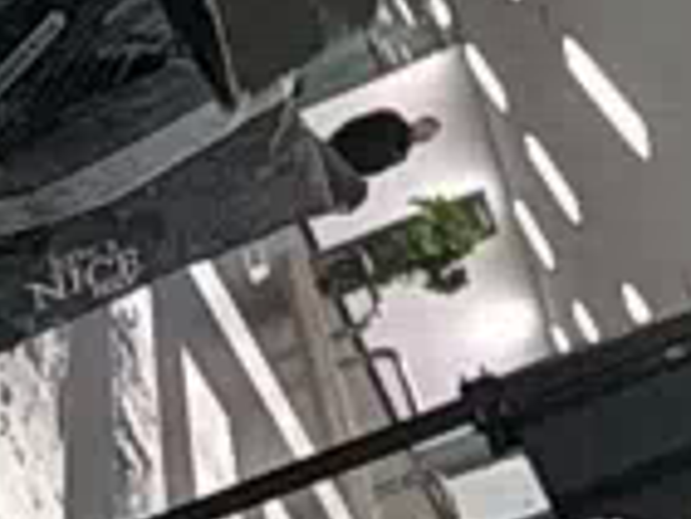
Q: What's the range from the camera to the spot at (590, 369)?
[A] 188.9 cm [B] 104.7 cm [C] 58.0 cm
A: [A] 188.9 cm
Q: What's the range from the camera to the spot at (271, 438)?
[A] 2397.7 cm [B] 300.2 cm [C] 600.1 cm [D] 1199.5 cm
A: [C] 600.1 cm
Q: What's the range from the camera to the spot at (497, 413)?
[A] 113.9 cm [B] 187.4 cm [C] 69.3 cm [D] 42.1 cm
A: [B] 187.4 cm
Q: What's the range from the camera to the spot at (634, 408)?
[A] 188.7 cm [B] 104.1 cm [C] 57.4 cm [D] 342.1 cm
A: [A] 188.7 cm
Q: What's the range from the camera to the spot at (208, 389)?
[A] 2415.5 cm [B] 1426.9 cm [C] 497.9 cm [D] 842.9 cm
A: [C] 497.9 cm
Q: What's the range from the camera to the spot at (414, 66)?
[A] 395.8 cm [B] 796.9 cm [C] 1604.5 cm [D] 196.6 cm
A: [B] 796.9 cm
